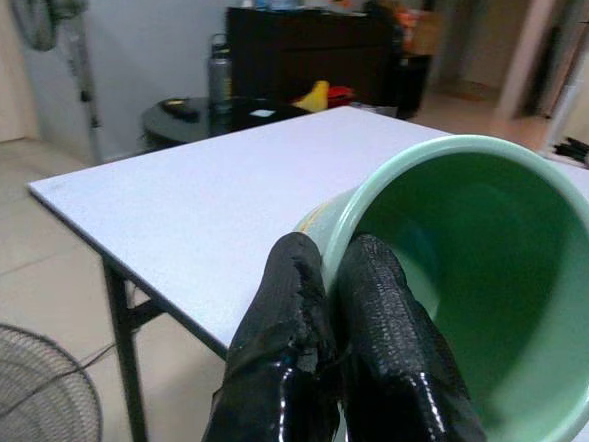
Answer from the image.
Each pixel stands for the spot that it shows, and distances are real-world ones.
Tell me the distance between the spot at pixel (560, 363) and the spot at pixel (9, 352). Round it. 68 centimetres.
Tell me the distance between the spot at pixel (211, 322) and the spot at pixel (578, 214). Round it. 27 centimetres.
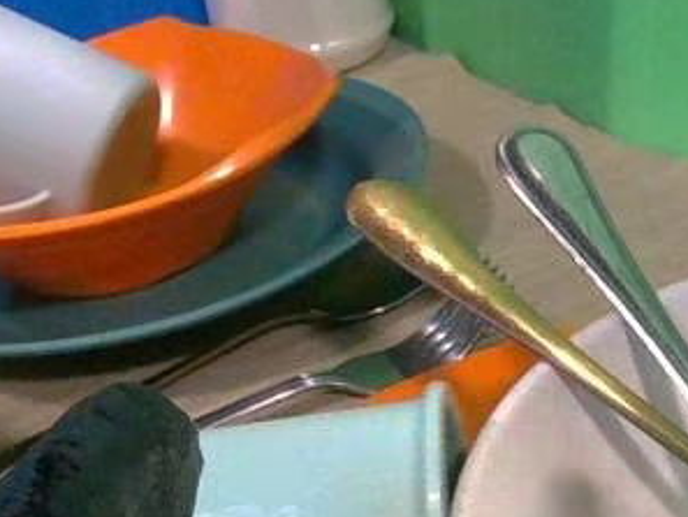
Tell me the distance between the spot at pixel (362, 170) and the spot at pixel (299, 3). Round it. 16 centimetres.
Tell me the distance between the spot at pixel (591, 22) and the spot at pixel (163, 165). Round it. 19 centimetres.
